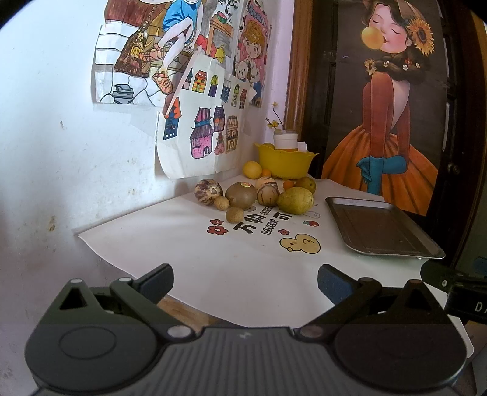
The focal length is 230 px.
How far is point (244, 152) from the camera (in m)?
0.711
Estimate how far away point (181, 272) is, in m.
0.229
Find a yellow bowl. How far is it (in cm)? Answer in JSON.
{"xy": [283, 164], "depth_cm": 69.5}
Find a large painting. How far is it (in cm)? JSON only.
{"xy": [391, 65], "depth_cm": 73.3}
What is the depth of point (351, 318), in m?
0.064
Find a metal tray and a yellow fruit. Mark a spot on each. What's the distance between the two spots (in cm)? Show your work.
Metal tray: at (373, 227), depth ≈ 41.1 cm
Yellow fruit: at (252, 169), depth ≈ 67.8 cm
Gap across the image ≈ 28.8 cm
Depth gap = 67.8 - 41.1 = 26.7 cm
Straight-line distance = √(gap across the image² + depth gap²) = √(28.8² + 26.7²) = 39.3 cm
